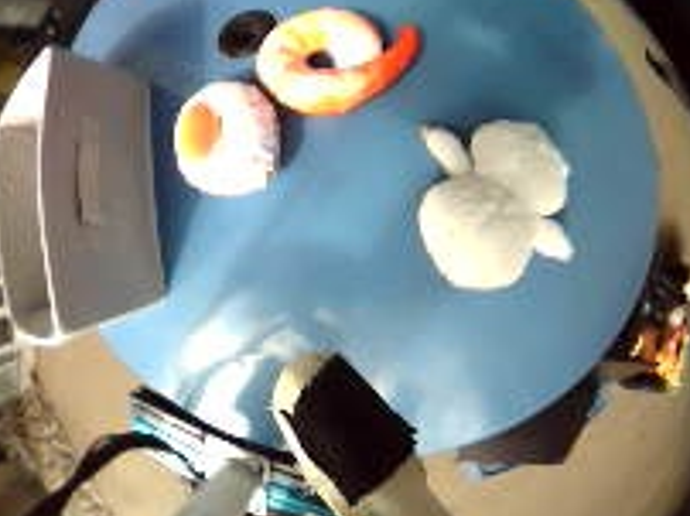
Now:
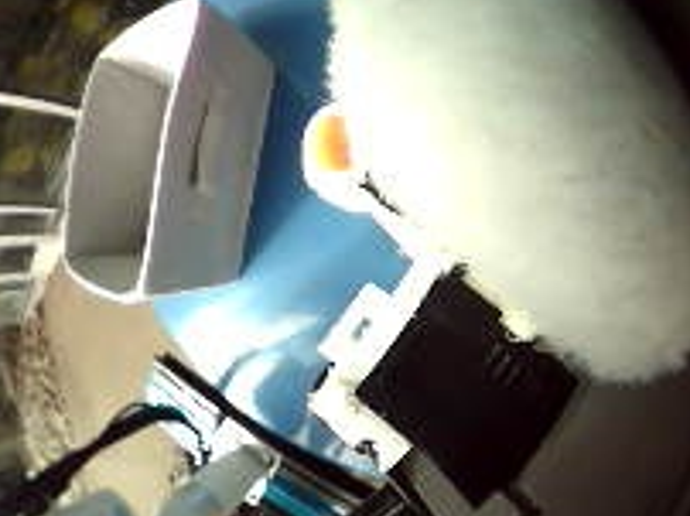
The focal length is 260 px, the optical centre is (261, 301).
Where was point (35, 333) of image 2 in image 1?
[37, 401]
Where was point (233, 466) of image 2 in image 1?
[224, 482]
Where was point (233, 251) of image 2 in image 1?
[153, 270]
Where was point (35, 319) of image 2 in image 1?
[33, 387]
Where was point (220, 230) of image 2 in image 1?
[127, 252]
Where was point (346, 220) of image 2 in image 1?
[242, 206]
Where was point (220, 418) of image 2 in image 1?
[202, 438]
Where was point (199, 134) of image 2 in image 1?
[77, 170]
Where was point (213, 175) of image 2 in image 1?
[101, 203]
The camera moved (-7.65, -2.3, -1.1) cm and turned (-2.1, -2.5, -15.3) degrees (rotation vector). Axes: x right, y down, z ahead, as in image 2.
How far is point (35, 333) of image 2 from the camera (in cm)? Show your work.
Same point in image 1: (37, 401)
Lens distortion: too large to triangulate
Estimated depth ≈ 361.7 cm
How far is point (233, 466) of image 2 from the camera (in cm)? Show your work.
Same point in image 1: (224, 482)
Lens distortion: too large to triangulate
Estimated depth ≈ 42.1 cm
